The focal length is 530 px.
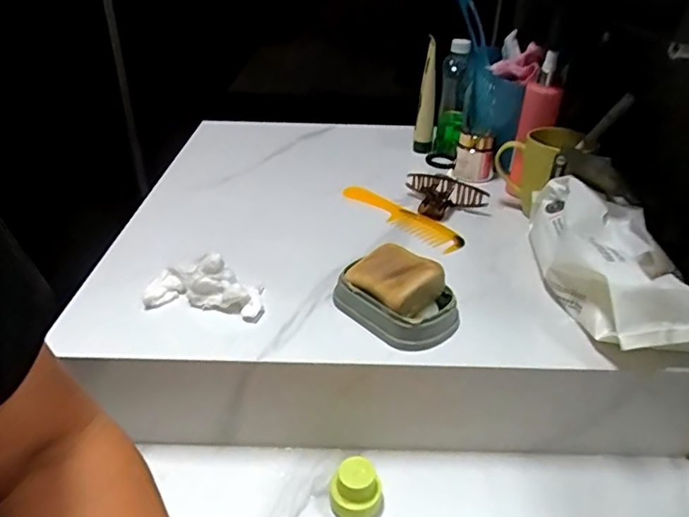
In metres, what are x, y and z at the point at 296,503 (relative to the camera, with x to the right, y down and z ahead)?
(-0.044, 0.224, 0.489)

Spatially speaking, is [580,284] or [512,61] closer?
[580,284]

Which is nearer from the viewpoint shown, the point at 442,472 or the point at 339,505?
the point at 339,505

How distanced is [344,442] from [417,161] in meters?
0.513

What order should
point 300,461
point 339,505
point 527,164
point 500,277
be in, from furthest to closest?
point 527,164, point 500,277, point 300,461, point 339,505

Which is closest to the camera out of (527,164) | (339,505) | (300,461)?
(339,505)

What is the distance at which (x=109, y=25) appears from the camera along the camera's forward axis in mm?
983

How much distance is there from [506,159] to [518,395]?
357mm

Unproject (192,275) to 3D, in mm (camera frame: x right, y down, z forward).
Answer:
(-154, 17, 540)

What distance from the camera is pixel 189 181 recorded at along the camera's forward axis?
102.8cm

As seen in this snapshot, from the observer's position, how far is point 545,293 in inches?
22.69

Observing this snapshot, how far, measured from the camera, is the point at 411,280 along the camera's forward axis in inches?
19.32

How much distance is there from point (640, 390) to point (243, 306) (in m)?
0.382

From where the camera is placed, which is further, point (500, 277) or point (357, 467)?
point (500, 277)

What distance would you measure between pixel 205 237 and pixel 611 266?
2.365 feet

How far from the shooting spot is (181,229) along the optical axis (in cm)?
101.0

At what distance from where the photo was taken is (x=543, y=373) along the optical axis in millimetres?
486

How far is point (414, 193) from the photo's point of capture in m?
0.765

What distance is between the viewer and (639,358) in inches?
19.79

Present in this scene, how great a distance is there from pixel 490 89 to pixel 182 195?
23.28 inches

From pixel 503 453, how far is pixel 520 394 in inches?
3.46

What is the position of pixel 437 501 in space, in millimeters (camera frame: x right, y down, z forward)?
(90, 235, 518)

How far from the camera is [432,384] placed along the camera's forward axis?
50.3 cm
